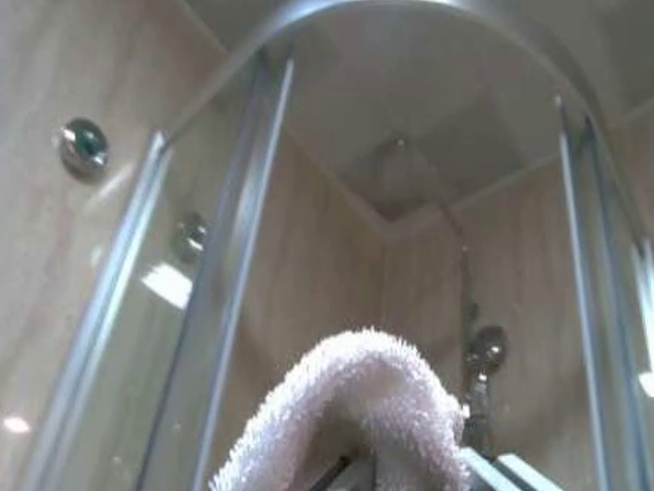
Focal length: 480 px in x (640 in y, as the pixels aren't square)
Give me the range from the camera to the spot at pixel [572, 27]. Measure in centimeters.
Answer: 118.9 cm.
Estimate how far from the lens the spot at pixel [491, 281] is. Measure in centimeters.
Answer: It's 141.0 cm away.
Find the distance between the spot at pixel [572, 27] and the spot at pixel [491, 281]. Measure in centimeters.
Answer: Roughly 56.4 cm.
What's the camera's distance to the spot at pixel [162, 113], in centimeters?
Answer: About 132.9 cm.
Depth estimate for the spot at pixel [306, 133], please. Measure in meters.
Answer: Roughly 1.575 m.
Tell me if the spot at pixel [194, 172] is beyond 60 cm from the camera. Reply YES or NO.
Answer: YES.
